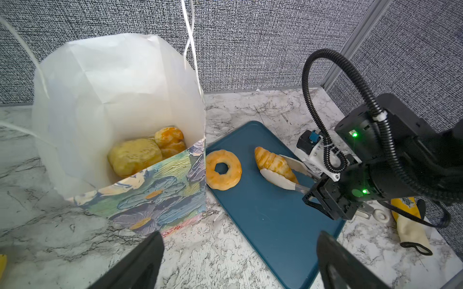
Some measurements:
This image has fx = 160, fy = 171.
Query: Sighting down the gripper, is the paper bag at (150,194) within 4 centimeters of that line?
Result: no
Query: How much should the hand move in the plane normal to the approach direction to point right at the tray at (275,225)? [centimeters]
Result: right: 9.2 centimeters, then down: 24.2 centimeters
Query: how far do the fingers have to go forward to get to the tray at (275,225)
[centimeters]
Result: 20.7 centimeters
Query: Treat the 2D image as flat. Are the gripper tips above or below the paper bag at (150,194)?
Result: below
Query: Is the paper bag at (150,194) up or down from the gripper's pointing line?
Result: down
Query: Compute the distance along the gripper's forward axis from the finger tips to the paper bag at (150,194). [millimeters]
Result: 74 millimeters
